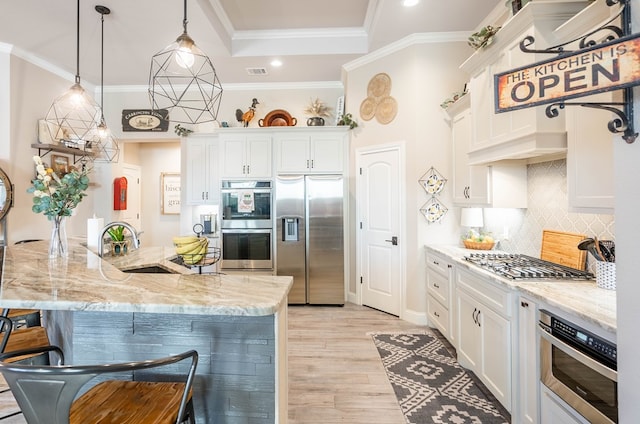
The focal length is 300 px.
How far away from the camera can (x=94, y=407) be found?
1.05 metres

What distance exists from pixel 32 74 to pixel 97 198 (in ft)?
6.26

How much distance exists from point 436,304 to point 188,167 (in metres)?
4.05

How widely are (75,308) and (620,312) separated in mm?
1876

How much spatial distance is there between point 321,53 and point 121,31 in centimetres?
226

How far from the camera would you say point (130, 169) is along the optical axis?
571 centimetres

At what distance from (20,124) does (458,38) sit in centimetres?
538

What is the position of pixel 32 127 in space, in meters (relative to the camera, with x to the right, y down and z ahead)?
(-3.72, -1.09, 3.89)

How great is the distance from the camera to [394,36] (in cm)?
347

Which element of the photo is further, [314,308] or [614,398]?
[314,308]

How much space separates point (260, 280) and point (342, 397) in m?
1.39

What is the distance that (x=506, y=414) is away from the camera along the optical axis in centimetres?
199

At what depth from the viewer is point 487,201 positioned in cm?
267

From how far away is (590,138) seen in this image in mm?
1604

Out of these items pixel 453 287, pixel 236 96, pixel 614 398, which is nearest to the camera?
pixel 614 398

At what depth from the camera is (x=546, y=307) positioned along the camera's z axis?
5.11ft

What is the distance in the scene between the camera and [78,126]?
466cm

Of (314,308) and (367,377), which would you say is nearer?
(367,377)

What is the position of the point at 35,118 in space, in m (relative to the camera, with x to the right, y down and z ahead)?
(-3.72, -1.22, 3.93)

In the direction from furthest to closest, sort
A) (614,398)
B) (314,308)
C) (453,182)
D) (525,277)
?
(314,308), (453,182), (525,277), (614,398)

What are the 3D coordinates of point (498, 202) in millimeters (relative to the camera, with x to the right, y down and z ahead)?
(1545, -82, 2604)

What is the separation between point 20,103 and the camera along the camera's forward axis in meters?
3.75

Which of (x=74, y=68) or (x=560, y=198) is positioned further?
(x=74, y=68)
